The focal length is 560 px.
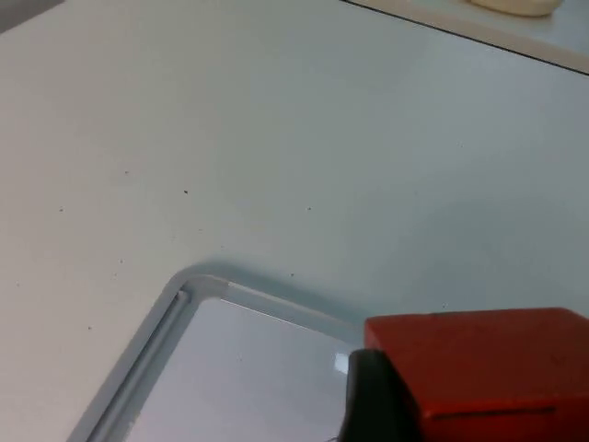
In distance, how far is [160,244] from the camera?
11.43 inches

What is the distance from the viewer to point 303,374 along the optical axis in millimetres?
240

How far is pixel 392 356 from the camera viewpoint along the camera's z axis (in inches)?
4.48

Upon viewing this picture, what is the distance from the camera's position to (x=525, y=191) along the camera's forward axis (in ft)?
1.270

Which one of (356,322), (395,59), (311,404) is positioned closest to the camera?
(311,404)

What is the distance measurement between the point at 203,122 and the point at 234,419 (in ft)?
0.745

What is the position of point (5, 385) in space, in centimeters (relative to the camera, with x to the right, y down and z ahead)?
(-11.2, 5.9, 21.8)

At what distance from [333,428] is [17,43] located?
374 mm

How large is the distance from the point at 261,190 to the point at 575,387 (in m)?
0.256

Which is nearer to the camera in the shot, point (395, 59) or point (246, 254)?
point (246, 254)

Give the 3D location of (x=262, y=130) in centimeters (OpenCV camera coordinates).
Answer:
(-2.4, -7.0, 39.2)

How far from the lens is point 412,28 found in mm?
586

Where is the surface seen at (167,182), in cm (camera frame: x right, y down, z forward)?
(-7.6, -2.8, 33.0)

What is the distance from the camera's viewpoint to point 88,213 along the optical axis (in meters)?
0.299

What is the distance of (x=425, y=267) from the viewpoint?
31.1cm

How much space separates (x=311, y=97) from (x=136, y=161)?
0.159m

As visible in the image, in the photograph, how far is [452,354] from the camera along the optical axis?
0.114 m

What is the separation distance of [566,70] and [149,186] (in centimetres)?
44.6

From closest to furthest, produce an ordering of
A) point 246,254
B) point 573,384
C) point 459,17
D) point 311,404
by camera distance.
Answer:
1. point 573,384
2. point 311,404
3. point 246,254
4. point 459,17

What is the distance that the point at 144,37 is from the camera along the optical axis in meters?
0.470

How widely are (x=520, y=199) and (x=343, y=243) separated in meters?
0.141

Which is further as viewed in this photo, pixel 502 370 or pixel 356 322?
pixel 356 322

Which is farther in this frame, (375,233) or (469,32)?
(469,32)
